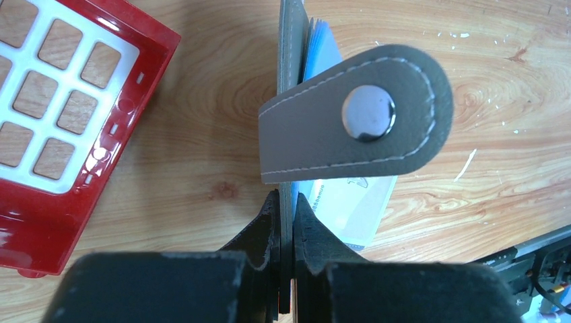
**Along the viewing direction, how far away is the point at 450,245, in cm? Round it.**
28

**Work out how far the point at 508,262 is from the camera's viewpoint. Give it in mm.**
345

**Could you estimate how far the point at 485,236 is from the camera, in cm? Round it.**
30

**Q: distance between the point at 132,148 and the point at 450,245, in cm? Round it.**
28

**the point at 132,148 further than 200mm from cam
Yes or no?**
No.

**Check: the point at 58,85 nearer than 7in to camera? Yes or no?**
Yes.

